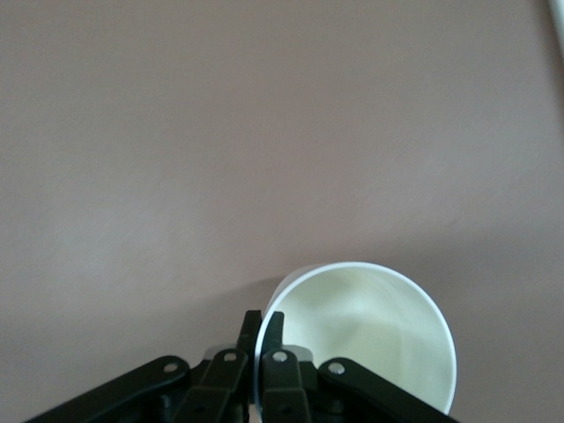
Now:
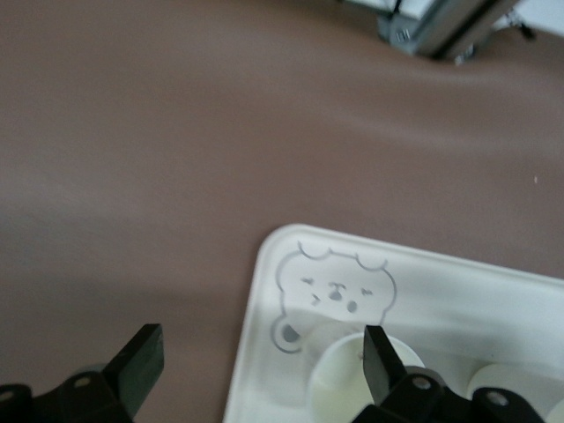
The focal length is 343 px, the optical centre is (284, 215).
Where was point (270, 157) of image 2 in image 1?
out of view
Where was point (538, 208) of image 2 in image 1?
out of view
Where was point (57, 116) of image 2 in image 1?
out of view
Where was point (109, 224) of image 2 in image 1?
out of view
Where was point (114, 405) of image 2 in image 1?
on the gripper
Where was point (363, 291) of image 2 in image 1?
out of view
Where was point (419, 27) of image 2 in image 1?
out of view
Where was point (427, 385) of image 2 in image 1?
on the gripper
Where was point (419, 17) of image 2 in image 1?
out of view
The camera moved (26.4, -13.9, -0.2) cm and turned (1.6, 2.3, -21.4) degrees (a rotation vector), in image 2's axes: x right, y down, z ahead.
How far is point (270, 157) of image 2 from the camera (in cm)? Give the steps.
Same point in image 1: out of view, so can't triangulate
Depth ≈ 29.3 cm
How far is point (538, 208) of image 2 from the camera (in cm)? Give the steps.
Same point in image 1: out of view, so can't triangulate
Depth ≈ 31.5 cm
